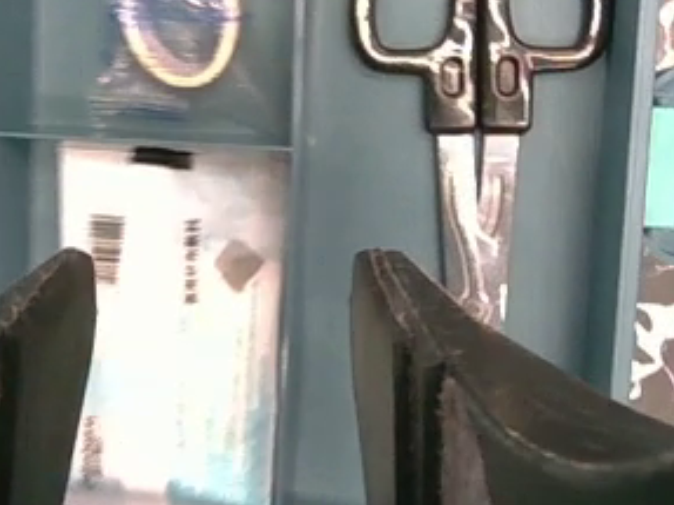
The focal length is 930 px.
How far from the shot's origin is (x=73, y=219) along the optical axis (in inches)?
9.18

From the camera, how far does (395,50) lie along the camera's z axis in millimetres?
223

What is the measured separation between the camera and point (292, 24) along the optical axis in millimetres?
218

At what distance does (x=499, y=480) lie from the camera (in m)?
0.07

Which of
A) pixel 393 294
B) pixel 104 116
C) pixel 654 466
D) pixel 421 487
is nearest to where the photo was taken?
pixel 654 466

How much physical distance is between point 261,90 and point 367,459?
4.54 inches

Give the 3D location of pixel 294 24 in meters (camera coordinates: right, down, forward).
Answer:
(-0.010, -0.052, 0.207)

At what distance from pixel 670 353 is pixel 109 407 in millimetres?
202

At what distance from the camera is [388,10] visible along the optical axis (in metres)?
0.22

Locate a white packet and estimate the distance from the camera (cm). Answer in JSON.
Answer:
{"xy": [177, 341], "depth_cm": 23.9}

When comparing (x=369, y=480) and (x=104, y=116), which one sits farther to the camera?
(x=104, y=116)

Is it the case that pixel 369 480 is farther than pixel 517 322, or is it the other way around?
pixel 517 322

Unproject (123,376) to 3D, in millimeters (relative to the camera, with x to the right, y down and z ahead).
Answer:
(-56, 32, 241)

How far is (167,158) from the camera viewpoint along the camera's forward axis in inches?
9.01

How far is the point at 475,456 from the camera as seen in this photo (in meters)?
0.07

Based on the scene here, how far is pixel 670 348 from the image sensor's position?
0.34 m

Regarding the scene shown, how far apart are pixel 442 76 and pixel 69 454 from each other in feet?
0.44

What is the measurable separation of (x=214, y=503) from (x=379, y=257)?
13.1cm
